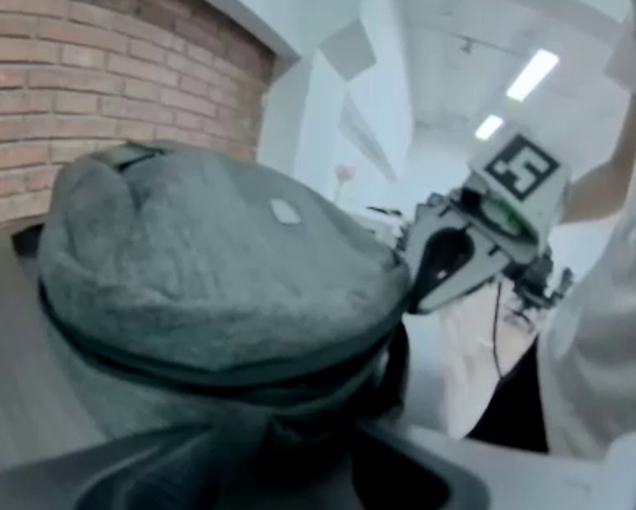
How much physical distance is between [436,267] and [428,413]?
0.14 m

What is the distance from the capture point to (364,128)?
2.16 metres

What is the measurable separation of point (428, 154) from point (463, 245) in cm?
556.0

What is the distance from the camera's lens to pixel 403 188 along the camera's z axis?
513.5 cm

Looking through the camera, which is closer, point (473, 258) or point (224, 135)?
point (473, 258)

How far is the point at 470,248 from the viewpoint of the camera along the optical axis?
0.22 metres

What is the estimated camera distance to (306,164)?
1.15 m

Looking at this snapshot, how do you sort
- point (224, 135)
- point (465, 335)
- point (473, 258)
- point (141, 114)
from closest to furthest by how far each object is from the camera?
point (473, 258)
point (141, 114)
point (224, 135)
point (465, 335)

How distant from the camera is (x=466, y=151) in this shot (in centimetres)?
463.6

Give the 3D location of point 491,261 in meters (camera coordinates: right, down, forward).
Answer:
(0.157, 0.000, 0.203)

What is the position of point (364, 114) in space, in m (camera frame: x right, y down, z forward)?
(0.379, -1.102, 1.843)

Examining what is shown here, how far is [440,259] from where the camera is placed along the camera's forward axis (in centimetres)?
24.7

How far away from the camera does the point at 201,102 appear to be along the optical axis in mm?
727

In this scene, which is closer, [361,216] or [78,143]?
[78,143]

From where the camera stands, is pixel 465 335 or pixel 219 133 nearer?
pixel 219 133

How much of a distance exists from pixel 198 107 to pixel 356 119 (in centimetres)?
151.1

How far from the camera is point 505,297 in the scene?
3.27 metres

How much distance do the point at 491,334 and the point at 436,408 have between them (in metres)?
2.77

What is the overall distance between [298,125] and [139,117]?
632 mm

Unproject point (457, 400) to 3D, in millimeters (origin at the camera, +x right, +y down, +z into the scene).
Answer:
(926, 882, 1294)

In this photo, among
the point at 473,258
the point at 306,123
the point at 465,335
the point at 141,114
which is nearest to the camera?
the point at 473,258

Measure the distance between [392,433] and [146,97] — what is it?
857 millimetres

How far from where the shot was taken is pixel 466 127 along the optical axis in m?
4.52
